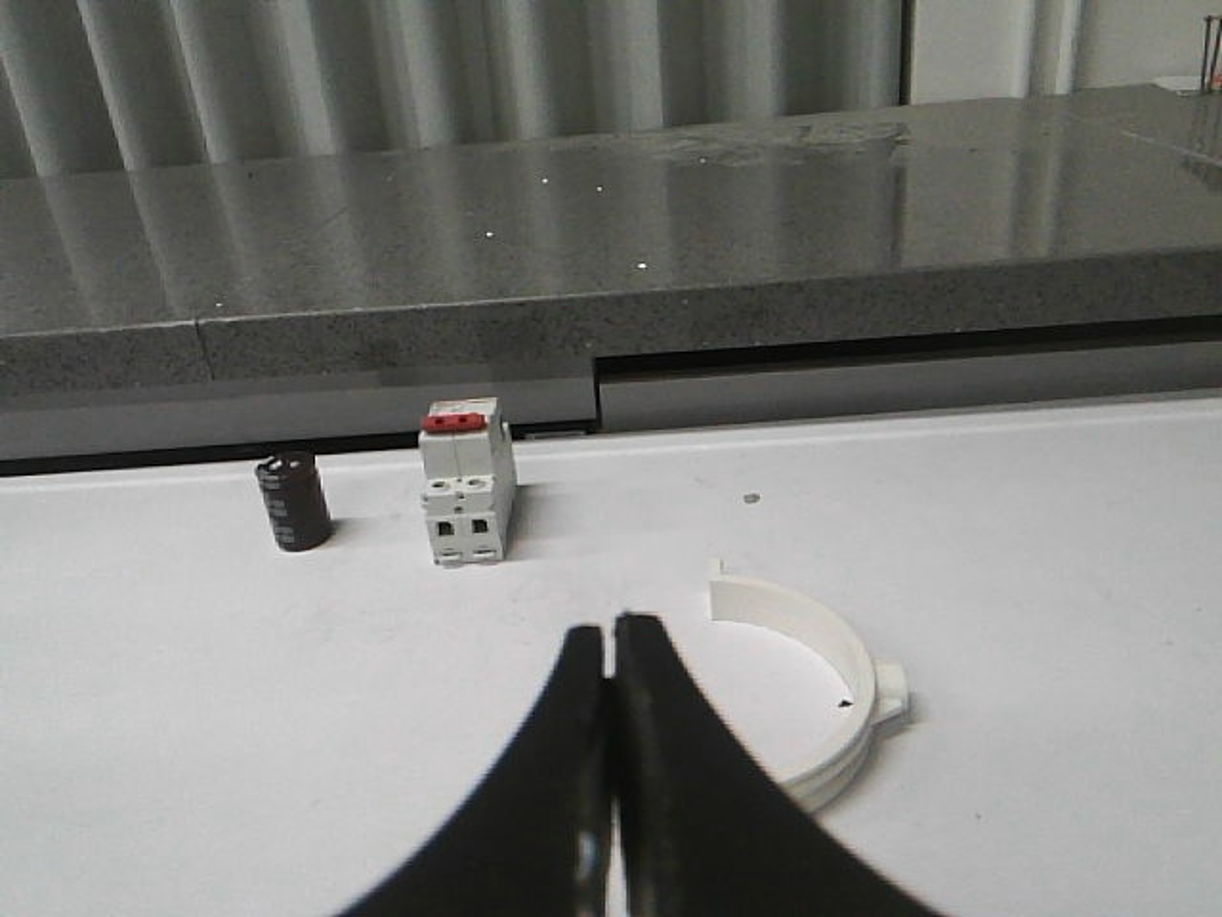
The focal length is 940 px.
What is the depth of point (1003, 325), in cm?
54.4
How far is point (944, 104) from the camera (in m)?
1.052
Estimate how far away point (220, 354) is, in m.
0.558
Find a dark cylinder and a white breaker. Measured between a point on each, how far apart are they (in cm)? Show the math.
Dark cylinder: at (291, 486), depth ≈ 48.7 cm
White breaker: at (464, 438), depth ≈ 46.2 cm
Gap across the image ≈ 9.6 cm
Depth gap = 48.7 − 46.2 = 2.5 cm
Straight-line distance = √(gap across the image² + depth gap²) = √(9.6² + 2.5²) = 9.9 cm
